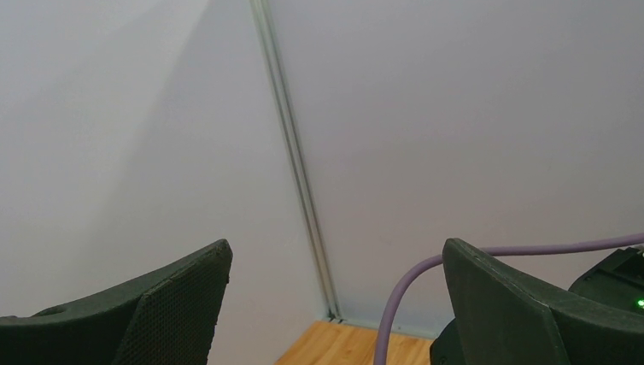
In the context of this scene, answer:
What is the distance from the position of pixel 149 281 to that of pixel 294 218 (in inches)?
32.91

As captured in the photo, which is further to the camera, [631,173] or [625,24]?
[631,173]

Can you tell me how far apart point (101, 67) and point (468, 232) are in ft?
2.380

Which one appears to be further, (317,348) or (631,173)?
(317,348)

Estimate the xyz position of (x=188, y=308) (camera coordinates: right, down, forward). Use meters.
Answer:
(-0.039, 0.036, 0.107)

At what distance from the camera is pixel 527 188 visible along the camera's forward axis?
2.186ft

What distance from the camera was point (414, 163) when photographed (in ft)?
2.541

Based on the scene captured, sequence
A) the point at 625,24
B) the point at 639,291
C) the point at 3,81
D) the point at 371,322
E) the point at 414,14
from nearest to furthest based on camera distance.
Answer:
the point at 639,291, the point at 3,81, the point at 625,24, the point at 414,14, the point at 371,322

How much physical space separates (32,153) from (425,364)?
0.752 m

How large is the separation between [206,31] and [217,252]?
72.6cm

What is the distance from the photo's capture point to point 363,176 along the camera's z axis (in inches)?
33.49

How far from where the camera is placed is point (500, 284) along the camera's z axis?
3.70 inches

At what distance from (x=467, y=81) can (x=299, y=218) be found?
1.667 feet

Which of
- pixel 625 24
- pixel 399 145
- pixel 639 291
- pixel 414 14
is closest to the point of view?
pixel 639 291

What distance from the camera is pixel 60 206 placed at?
53.1cm

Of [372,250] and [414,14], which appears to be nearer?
[414,14]

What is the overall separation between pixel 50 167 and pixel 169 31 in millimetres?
319

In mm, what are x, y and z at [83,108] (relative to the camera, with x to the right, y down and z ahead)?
(-356, -109, 566)

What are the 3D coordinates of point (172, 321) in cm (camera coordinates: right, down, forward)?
(-3.9, 3.7, 9.7)

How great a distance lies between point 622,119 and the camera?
0.563 metres

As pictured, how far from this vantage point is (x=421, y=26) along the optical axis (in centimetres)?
69.2

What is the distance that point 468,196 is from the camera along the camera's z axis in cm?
73.1

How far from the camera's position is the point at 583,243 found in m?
0.633
